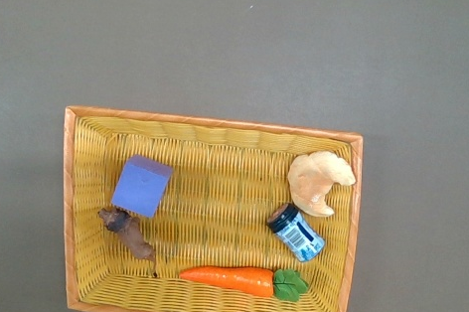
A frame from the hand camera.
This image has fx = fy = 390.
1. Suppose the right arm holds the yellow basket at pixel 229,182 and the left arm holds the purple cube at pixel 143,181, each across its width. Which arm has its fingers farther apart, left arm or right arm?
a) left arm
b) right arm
b
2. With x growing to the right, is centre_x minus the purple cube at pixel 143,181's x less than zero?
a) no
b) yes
a
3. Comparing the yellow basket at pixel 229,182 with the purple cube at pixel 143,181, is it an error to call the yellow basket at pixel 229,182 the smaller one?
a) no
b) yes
b
